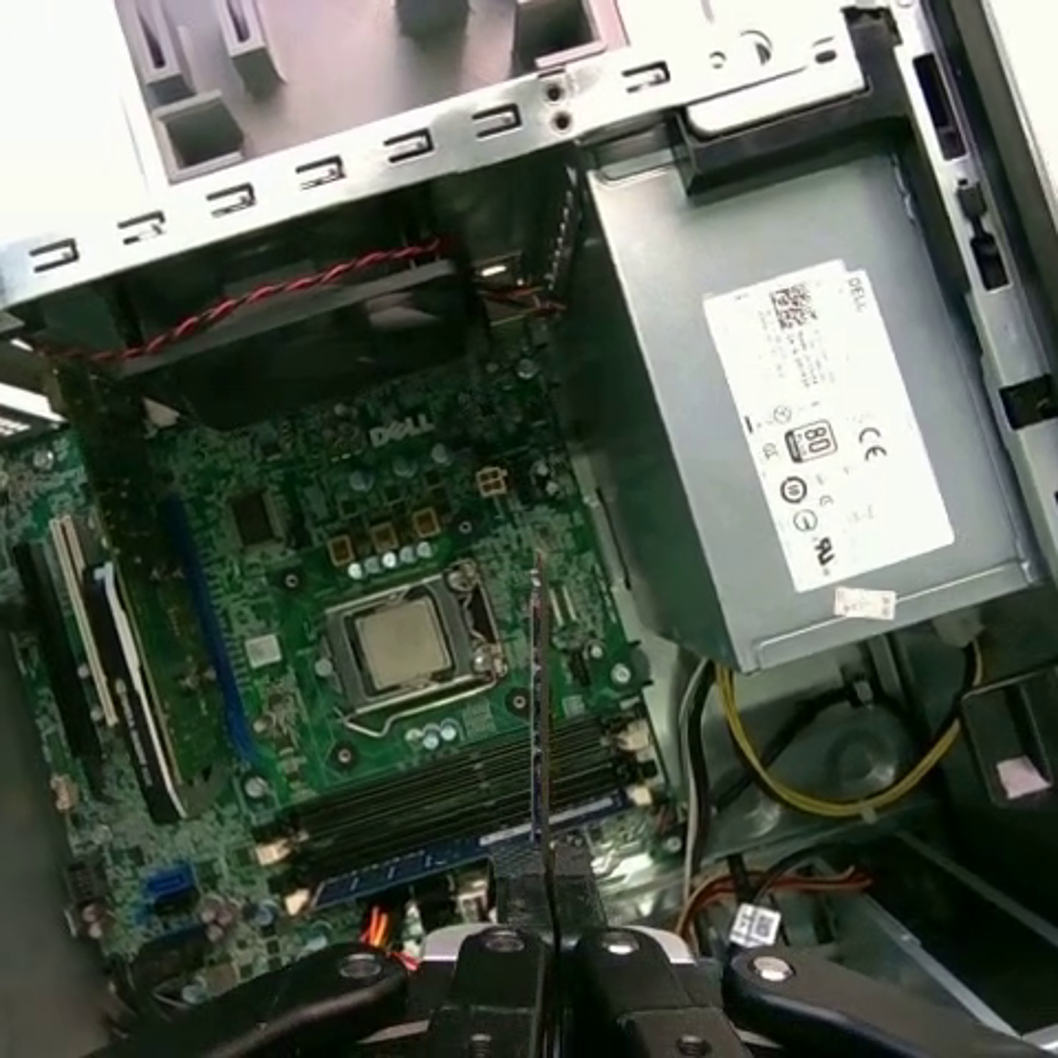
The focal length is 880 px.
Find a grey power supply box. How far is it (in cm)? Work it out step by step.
Position in the image: (781, 408)
Endpoints: (716, 195), (853, 640)
Size in the image = sqrt((853 - 716)**2 + (640 - 195)**2) = 466 px
True size ~ 11.8 cm
Distance = focal length * true size / size in the image = 880 * 11.8 / 466 = 22.3 cm
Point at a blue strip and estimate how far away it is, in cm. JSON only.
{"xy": [173, 512], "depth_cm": 35.3}
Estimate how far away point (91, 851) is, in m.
0.353
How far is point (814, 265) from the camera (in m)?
0.222
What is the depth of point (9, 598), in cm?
35.7
